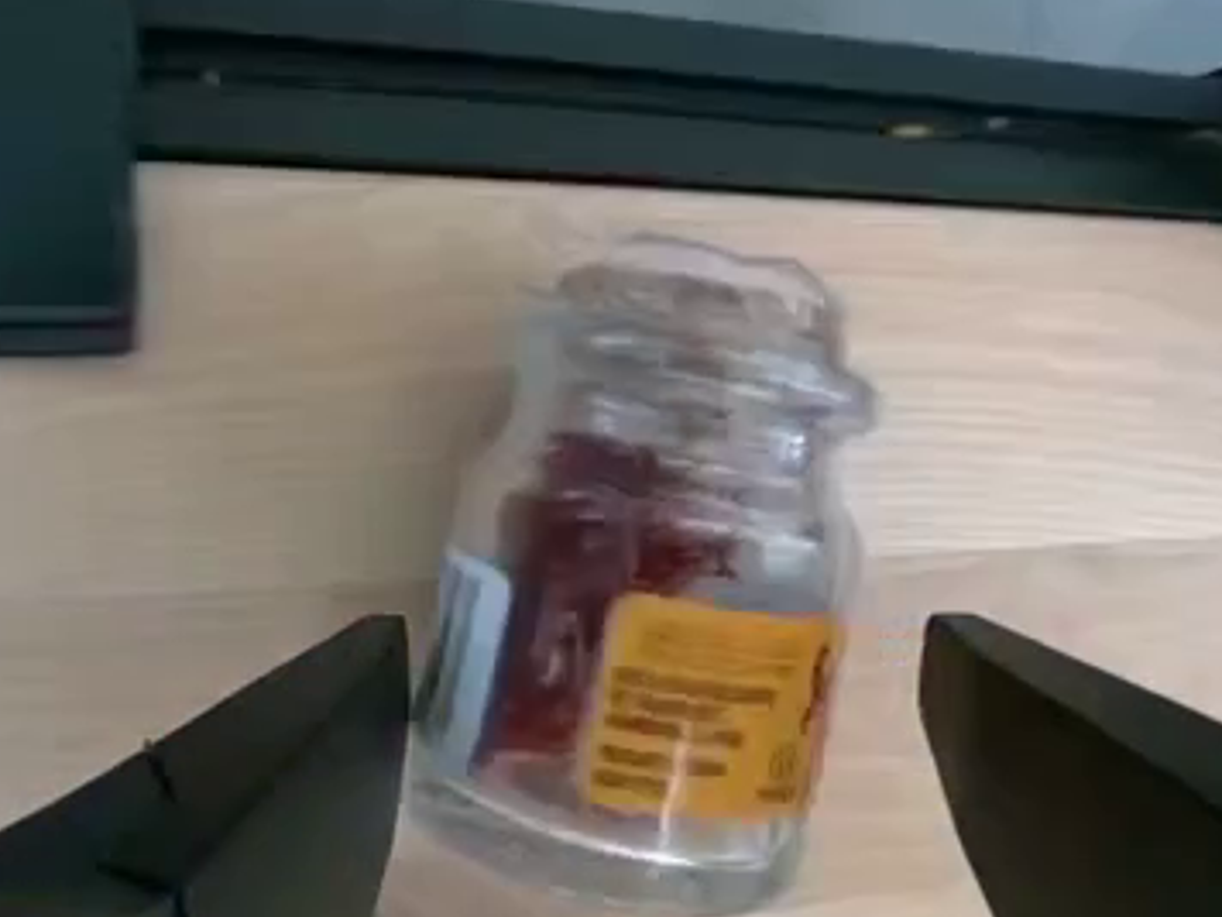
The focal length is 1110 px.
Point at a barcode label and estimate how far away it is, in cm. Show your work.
Pixel: (475, 585)
Edges: (450, 770), (480, 560)
Size in pixels = √((480 − 450)² + (770 − 560)²) = 212 px
Real size ≈ 1.9 cm
Distance = focal length × real size / size in pixels = 1110 × 1.9 / 212 = 9.9 cm
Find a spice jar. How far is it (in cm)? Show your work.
Pixel: (653, 534)
Edges: (587, 891), (713, 251)
Size in pixels = √((713 − 587)² + (891 − 251)²) = 652 px
Real size ≈ 6.1 cm
Distance = focal length × real size / size in pixels = 1110 × 6.1 / 652 = 10.4 cm
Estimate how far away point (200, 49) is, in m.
0.116
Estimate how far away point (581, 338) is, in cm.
10.5
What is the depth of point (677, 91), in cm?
13.2
